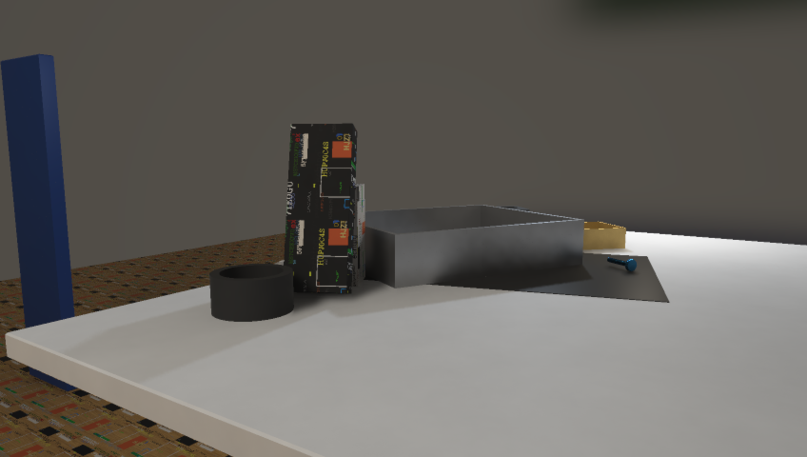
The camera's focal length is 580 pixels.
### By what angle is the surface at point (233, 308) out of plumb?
0 degrees

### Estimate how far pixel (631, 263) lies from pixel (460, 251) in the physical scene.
0.286 m

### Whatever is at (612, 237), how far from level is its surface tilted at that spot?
90 degrees

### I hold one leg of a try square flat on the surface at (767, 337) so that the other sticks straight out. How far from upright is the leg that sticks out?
0 degrees

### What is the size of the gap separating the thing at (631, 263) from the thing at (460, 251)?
0.039 m

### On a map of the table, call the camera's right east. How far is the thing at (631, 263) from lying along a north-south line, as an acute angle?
23 degrees

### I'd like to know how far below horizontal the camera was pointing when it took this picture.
8 degrees

